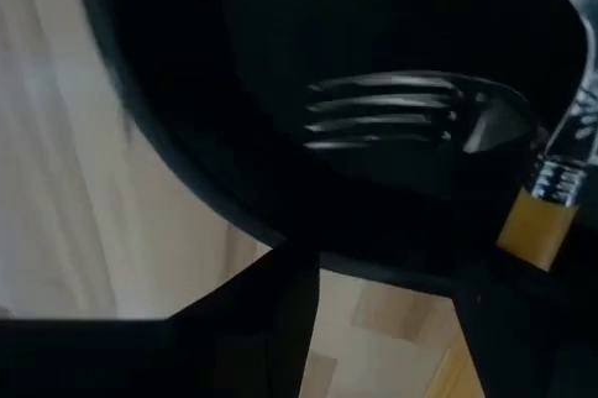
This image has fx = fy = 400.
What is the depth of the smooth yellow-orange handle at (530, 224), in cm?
9.1
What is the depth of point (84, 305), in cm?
20.2
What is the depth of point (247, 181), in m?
0.111
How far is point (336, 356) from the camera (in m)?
0.186
